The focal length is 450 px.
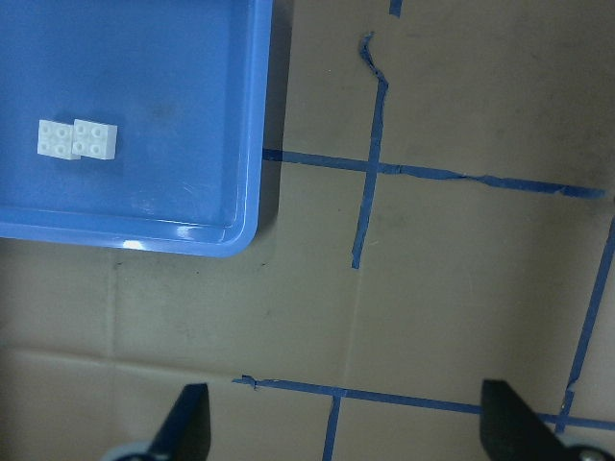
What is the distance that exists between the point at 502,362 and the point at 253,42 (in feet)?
1.284

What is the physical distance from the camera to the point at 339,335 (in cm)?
46.1

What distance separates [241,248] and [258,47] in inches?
6.93

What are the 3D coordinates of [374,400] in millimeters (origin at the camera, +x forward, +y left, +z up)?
(474, -69, -181)

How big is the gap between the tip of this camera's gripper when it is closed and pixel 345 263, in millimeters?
286

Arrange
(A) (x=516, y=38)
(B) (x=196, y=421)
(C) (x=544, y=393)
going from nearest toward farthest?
1. (B) (x=196, y=421)
2. (A) (x=516, y=38)
3. (C) (x=544, y=393)

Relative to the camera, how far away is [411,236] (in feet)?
1.429

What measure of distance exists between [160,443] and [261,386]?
384mm

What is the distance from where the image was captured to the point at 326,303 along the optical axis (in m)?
0.454

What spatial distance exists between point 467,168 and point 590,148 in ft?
0.369

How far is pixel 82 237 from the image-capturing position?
0.422 metres

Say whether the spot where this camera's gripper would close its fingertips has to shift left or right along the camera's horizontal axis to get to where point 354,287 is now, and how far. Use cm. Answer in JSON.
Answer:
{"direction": "right", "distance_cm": 3.3}

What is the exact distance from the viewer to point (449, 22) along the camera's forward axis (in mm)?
394

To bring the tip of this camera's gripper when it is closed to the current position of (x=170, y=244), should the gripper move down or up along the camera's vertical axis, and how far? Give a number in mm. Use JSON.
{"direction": "up", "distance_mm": 45}

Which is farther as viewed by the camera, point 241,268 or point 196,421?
point 241,268

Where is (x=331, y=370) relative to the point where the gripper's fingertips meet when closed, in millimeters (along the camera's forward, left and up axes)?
(309, -11, -89)

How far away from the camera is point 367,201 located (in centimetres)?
43.0

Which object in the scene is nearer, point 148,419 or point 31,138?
point 31,138

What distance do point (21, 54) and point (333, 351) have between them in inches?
16.47

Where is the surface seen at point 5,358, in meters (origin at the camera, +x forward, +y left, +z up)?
(0.487, 0.334, -0.141)

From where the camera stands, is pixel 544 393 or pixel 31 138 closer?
pixel 31 138

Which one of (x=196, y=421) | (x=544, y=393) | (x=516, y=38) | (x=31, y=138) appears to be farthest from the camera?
(x=544, y=393)

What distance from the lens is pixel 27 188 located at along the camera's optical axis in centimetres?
44.6

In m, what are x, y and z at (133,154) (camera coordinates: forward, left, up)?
(0.433, 0.171, 0.074)

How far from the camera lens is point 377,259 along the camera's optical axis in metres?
0.442

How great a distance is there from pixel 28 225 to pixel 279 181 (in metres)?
0.242

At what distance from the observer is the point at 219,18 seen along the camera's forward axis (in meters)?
0.402
